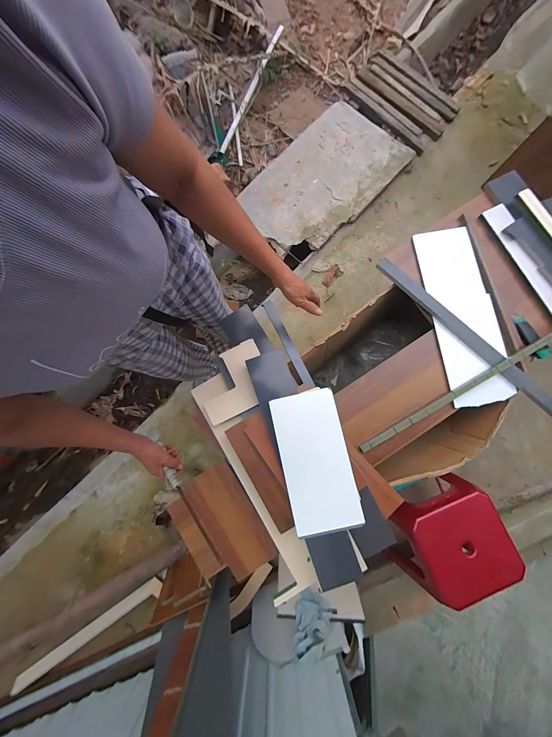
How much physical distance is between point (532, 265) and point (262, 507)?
0.99 metres

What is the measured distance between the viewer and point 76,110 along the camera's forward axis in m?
0.14

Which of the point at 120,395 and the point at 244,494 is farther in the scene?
the point at 120,395

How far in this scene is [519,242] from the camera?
72.1 cm

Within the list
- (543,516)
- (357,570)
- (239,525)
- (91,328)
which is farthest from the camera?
(543,516)

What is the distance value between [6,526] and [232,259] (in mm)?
2103

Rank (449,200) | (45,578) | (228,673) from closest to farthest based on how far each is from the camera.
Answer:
(228,673)
(45,578)
(449,200)

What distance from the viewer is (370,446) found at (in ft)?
2.16

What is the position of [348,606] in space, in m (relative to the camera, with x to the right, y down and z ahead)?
(0.245, 0.808, 0.861)

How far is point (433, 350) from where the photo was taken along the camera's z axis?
0.71 metres

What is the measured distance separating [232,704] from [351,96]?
2941 mm

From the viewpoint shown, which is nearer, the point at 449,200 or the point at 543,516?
the point at 543,516

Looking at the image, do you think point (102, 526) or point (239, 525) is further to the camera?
point (102, 526)

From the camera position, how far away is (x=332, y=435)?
0.57 metres

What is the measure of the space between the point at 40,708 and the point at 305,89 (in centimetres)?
356.3

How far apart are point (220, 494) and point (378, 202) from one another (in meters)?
1.72

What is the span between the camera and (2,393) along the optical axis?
24.1 centimetres

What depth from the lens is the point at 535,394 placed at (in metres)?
0.66

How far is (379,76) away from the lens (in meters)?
1.66

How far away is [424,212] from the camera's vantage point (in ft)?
4.88

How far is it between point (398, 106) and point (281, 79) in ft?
2.61

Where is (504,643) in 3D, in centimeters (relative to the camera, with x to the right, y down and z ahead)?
(113.3, 136.1, 125.3)

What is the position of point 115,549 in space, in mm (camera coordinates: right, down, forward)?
(-745, 839, 1173)
